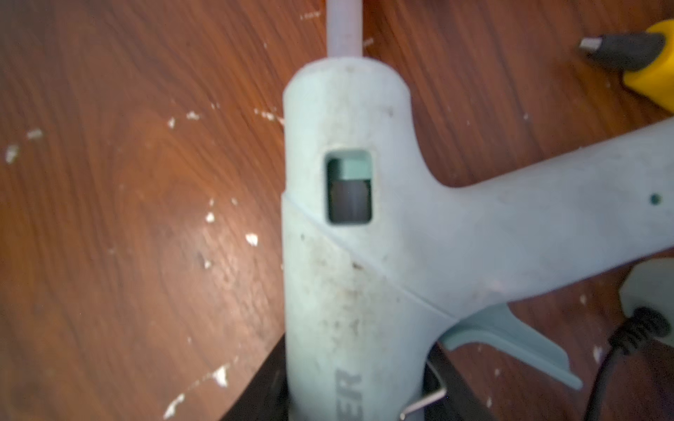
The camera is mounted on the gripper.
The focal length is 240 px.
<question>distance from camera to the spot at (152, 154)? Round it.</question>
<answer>Somewhere near 0.10 m.</answer>
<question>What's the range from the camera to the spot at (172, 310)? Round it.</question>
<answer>0.10 m, roughly.</answer>
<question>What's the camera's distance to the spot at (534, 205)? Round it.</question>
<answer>About 0.07 m from the camera.</answer>
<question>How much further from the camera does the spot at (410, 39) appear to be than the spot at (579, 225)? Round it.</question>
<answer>0.04 m.</answer>
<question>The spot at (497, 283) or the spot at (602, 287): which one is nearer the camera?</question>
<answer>The spot at (497, 283) is in front.</answer>
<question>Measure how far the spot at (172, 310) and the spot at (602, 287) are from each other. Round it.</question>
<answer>About 0.20 m apart.</answer>
